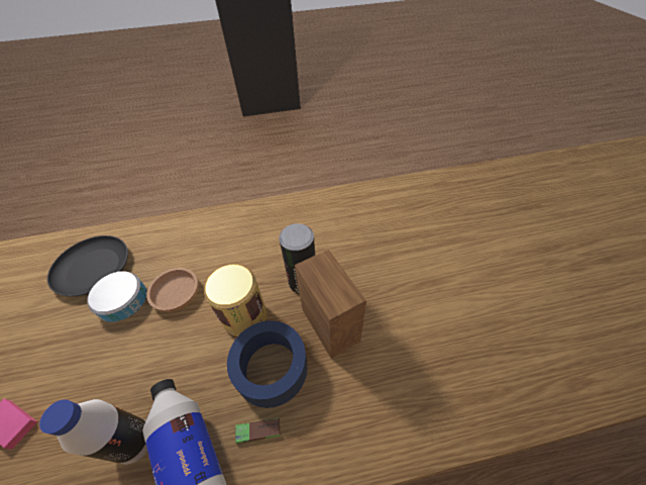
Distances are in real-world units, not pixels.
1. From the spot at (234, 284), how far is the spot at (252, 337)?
9 cm
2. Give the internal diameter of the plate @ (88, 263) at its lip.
14 cm
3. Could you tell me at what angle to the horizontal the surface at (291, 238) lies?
0°
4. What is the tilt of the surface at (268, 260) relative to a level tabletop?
0°
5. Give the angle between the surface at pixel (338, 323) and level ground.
90°
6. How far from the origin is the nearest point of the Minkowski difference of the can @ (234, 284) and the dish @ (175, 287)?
6 cm
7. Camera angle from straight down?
40°
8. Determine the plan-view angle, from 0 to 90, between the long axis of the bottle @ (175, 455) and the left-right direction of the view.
57°
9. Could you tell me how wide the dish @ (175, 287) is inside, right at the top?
8 cm
